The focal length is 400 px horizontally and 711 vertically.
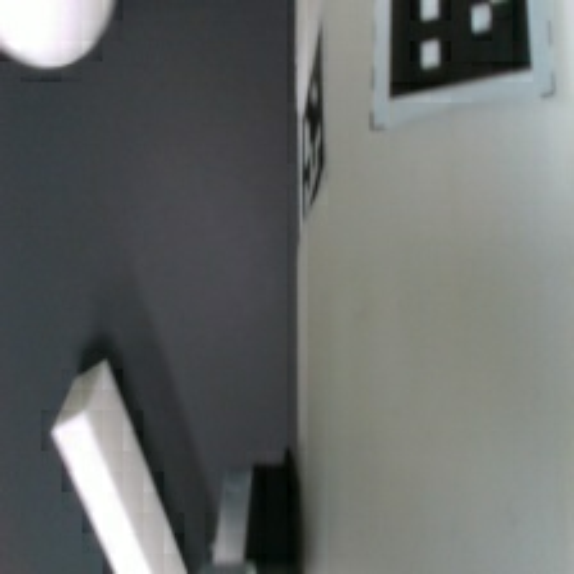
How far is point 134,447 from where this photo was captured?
253 millimetres

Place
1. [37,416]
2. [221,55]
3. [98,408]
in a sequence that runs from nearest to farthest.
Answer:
[221,55], [98,408], [37,416]

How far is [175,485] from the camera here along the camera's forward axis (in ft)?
0.876

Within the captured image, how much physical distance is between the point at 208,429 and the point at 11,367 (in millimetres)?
118

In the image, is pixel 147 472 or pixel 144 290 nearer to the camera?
pixel 144 290

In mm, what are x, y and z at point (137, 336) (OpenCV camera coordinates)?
(-91, 18, 240)

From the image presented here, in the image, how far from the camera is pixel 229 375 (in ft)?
0.813

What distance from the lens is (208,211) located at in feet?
0.729

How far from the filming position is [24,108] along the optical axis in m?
0.206

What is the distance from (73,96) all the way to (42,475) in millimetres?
144

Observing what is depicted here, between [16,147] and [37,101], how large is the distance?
19 millimetres

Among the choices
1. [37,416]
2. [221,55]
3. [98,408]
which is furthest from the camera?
[37,416]

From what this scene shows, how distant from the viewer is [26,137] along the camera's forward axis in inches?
8.26

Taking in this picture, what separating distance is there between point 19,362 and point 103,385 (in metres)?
0.054

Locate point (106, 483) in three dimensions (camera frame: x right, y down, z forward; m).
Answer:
(-0.103, 0.063, 0.226)

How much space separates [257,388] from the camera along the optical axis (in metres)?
0.250

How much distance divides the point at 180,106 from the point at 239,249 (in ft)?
0.174

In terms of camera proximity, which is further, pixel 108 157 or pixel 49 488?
pixel 49 488

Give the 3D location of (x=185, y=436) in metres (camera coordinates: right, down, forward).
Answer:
(-0.067, 0.055, 0.258)

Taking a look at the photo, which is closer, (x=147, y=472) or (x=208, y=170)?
(x=208, y=170)

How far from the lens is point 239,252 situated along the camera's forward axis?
22.9cm

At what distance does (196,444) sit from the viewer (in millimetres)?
260

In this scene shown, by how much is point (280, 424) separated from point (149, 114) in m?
0.129
